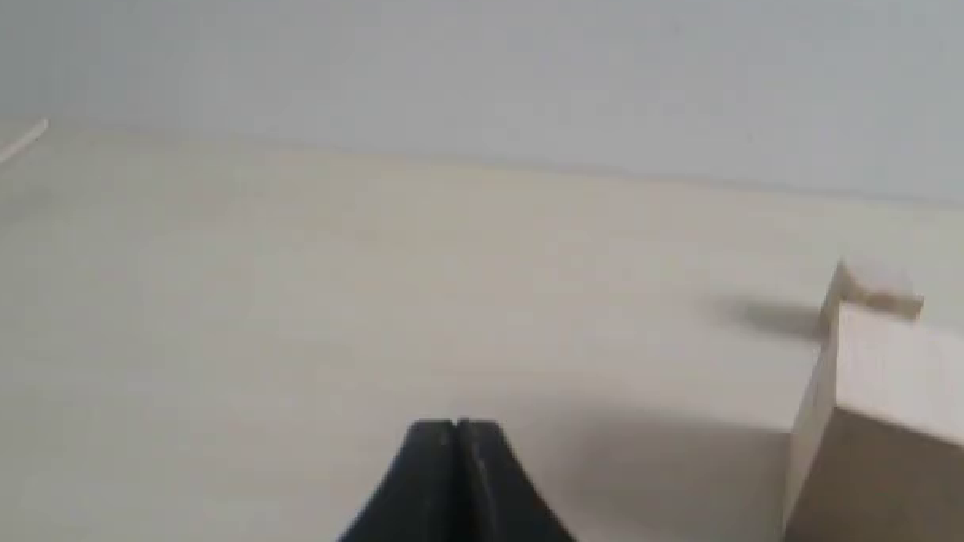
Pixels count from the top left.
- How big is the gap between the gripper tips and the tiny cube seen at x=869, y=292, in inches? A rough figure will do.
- Roughly 17 inches
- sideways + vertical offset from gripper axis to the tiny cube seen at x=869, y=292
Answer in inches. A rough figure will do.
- Right: 10 inches, then down: 4 inches
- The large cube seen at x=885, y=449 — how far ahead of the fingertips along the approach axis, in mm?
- Roughly 169 millimeters
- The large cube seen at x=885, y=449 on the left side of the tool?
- No
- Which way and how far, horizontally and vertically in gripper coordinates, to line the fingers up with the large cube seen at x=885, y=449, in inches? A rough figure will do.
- Right: 7 inches, then down: 4 inches
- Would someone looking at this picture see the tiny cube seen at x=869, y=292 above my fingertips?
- Yes
